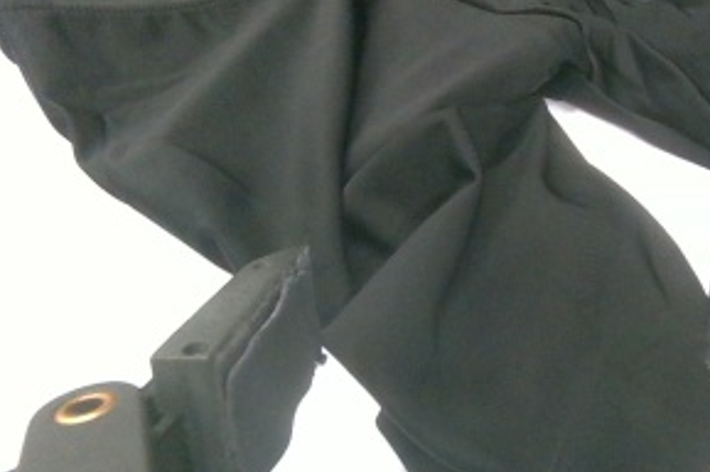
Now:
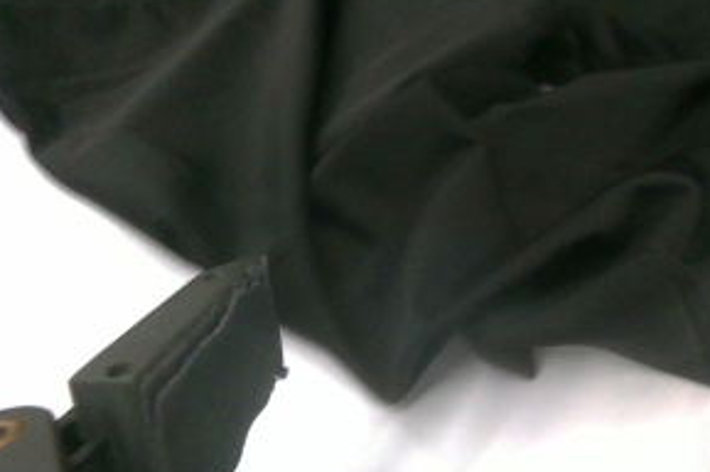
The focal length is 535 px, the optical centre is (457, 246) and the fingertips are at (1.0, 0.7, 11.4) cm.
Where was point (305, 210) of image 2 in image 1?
[339, 224]
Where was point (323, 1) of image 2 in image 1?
[353, 13]
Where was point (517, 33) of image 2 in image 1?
[542, 52]
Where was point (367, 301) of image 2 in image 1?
[391, 310]
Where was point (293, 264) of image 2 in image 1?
[329, 278]
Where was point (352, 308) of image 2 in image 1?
[377, 316]
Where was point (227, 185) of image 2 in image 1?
[264, 196]
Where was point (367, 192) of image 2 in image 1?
[396, 209]
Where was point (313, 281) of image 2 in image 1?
[344, 292]
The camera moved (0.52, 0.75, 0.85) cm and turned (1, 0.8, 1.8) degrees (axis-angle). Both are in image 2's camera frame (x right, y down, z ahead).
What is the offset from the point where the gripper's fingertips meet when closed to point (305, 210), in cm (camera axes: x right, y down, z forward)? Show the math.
Match in image 1: (339, 224)
Lens distortion: small
Corrected for the turn = (339, 224) rotated by (-1, -0.8, -1.8) degrees = (331, 237)
Shift in y = 237 - 210 = 27 px
Pixels from centre = 237 - 246 = -9 px
Depth = (focal length * move down - pixels from centre * move ahead) / shift = (535 * 0.75 - (-9) * 0.85) / 27 = (401.25 - (-7.65)) / 27 = 408.9 / 27 = 15.1 cm
Right of the camera = (x - centre x) * depth / focal length = (305 - 457) * 15.1 / 535 = -4.3 cm
Down from the camera = (y - centre y) * depth / focal length = (210 - 246) * 15.1 / 535 = -1.0 cm
From the fingertips = (right, down, depth) - fingertips = (-4.3, -1.0, 15.1) - (1.0, 0.7, 11.4) = (-5.3, -1.7, 3.7) cm
Between the fingers? no
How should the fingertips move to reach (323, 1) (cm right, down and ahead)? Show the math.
Match in image 1: (353, 13)
Lens distortion: small
Corrected for the turn = (353, 13) rotated by (-1, -0.8, -1.8) degrees = (339, 27)
Shift in y = 27 - 1 = 26 px
Pixels from centre = 27 - 246 = -219 px
Depth = (focal length * move down - pixels from centre * move ahead) / shift = (535 * 0.75 - (-219) * 0.85) / 26 = (401.25 - (-186.15)) / 26 = 587.4 / 26 = 22.6 cm
Right of the camera = (x - centre x) * depth / focal length = (323 - 457) * 22.6 / 535 = -5.7 cm
Down from the camera = (y - centre y) * depth / focal length = (1 - 246) * 22.6 / 535 = -10.3 cm
From the fingertips = (right, down, depth) - fingertips = (-5.7, -10.3, 22.6) - (1.0, 0.7, 11.4) = (-6.7, -11.0, 11.2) cm
Between the fingers? no
